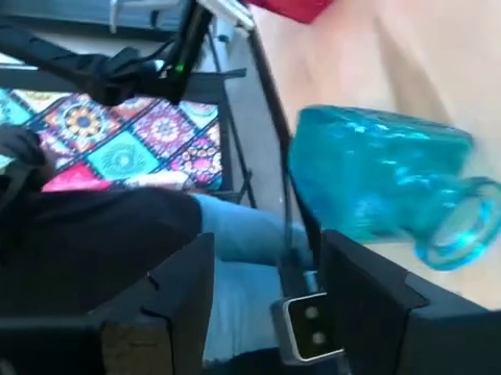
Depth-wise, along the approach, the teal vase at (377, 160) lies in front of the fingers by 0.070 meters.
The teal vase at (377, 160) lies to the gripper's right.
